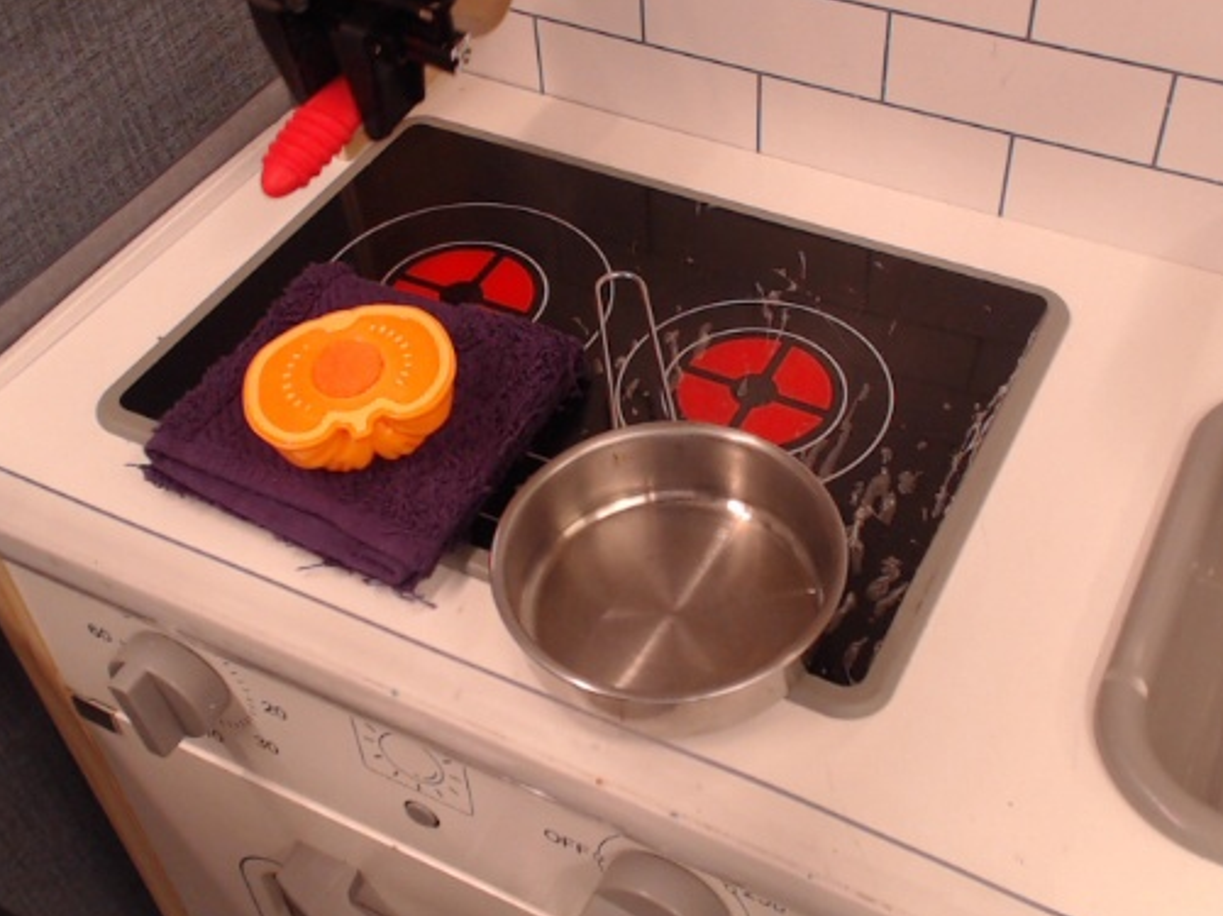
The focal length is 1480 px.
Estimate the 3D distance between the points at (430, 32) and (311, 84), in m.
0.06
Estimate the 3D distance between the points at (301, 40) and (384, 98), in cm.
3.8
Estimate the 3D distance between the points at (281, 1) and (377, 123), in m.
0.05
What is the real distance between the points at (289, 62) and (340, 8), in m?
0.03
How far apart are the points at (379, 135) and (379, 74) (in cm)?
3.2
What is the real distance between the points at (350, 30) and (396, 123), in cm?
4.8
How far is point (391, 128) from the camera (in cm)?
50.2
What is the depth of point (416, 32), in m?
0.47
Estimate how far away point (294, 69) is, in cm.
50.0
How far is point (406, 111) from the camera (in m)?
0.51
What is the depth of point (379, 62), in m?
0.47
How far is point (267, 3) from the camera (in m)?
0.48
